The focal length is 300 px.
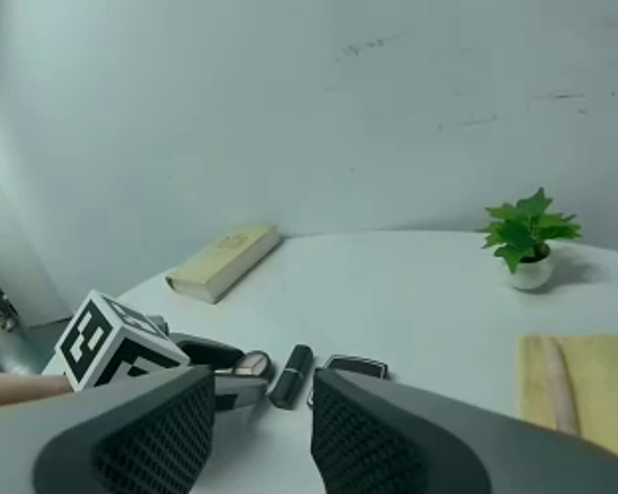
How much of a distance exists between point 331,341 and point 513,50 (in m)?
0.457

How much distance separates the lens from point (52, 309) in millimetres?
2472

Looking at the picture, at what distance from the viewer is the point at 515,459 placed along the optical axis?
0.170ft

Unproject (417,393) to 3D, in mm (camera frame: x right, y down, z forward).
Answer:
(33, 44, 85)

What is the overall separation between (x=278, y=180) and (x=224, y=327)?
314 mm

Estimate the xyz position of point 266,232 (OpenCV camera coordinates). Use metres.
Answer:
(-0.089, -0.031, 0.626)

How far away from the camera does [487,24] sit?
0.325 metres

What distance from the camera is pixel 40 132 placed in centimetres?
98.1

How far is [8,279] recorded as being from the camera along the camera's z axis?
2.327 meters

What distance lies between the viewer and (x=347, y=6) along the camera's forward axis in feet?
1.248

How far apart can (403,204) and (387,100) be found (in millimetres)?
178

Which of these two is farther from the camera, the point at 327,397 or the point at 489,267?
the point at 489,267

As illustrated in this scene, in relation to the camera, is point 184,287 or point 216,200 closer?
point 184,287

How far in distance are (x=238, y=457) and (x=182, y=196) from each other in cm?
67.2

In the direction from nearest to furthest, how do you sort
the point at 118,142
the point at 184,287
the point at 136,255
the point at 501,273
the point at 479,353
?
the point at 479,353
the point at 501,273
the point at 184,287
the point at 118,142
the point at 136,255

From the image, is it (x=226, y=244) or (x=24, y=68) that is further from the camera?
(x=24, y=68)

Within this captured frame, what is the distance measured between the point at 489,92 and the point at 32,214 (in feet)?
8.326

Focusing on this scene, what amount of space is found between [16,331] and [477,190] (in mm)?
4475

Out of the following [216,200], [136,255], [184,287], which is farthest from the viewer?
[136,255]

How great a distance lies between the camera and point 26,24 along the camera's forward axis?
674 mm

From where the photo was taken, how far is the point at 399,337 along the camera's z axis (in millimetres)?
336

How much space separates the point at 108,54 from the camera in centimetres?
60.6

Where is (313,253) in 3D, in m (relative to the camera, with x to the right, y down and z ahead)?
(0.010, 0.013, 0.573)
